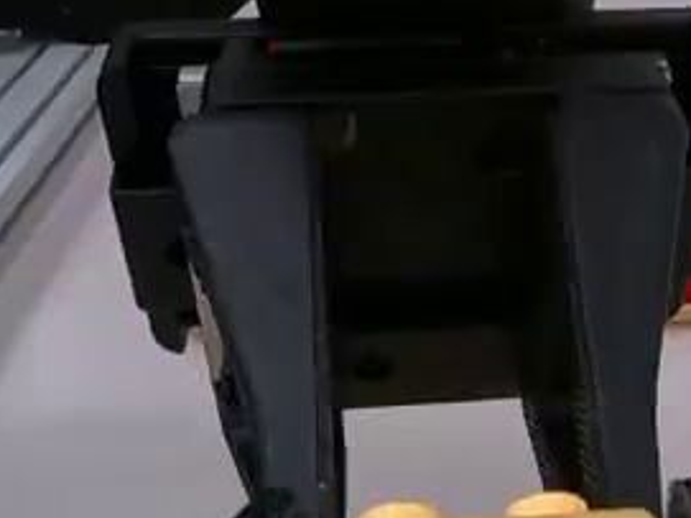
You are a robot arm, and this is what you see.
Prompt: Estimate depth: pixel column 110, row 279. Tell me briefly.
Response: Estimated at 60.0 centimeters.

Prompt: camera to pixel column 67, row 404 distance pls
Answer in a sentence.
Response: It's 52.0 centimeters away.

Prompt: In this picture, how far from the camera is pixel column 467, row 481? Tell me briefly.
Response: Roughly 44.1 centimeters.

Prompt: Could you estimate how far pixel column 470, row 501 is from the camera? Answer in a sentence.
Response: The depth is 43.2 centimeters.

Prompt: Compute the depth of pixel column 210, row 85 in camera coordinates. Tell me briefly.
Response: Looks like 15.2 centimeters.

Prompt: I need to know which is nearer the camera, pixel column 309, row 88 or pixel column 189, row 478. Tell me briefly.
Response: Closer: pixel column 309, row 88

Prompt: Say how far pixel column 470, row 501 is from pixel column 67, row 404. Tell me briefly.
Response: About 21.0 centimeters apart.

